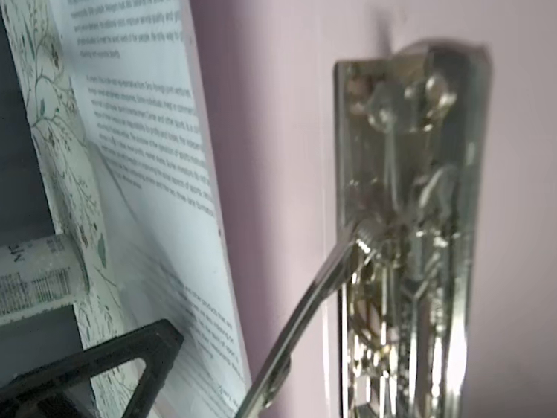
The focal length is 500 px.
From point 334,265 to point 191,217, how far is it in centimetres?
10.4

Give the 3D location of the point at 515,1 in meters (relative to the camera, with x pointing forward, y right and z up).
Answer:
(0.068, 0.032, 0.025)

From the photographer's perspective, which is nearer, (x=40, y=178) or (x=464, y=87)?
(x=464, y=87)

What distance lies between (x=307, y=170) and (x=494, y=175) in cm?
5.4

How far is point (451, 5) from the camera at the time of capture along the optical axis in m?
0.077

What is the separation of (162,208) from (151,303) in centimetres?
7.5

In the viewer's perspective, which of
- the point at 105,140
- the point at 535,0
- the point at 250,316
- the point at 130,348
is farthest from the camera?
the point at 105,140

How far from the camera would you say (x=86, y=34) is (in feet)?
0.884

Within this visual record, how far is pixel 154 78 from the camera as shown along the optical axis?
200mm

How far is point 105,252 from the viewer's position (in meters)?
0.356

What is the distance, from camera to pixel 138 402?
21.3cm

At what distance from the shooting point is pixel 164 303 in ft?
0.882

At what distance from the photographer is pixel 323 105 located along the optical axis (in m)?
0.111

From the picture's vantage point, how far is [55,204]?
47.2cm

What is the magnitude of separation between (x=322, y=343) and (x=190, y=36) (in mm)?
91

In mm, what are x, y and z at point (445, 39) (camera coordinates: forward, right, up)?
(78, 26, 23)

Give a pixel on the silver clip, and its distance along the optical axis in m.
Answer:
(414, 283), 0.099 m

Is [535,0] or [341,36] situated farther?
[341,36]
